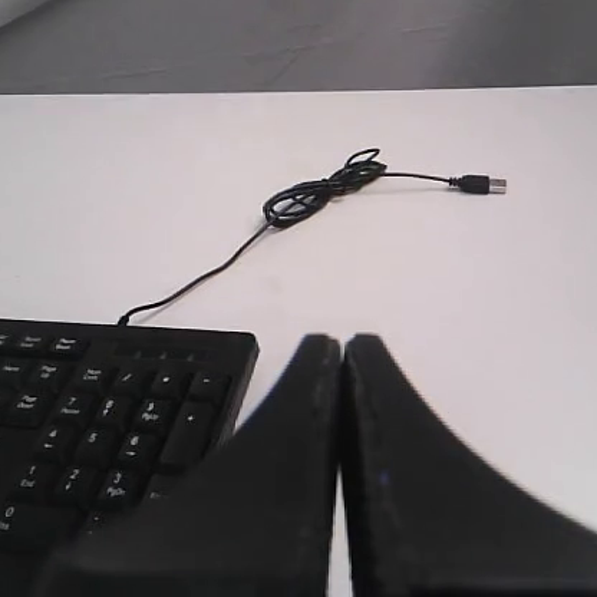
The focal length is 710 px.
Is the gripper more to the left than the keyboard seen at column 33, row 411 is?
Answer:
no
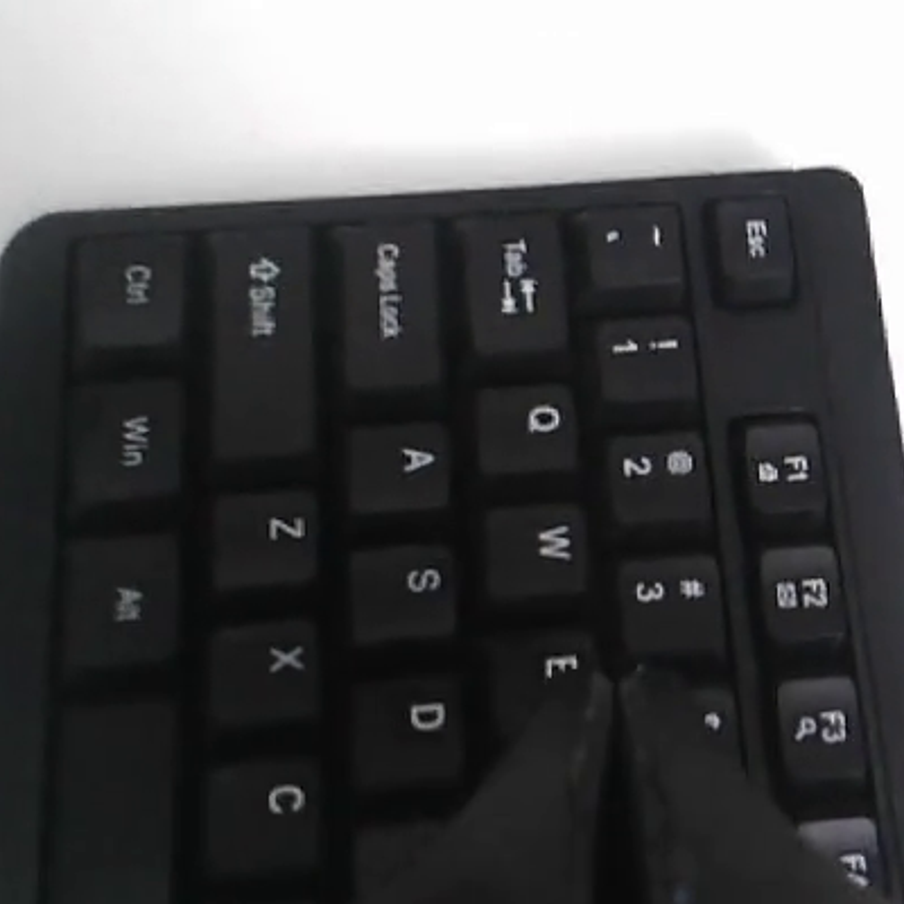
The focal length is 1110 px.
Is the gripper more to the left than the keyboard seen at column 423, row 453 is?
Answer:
no
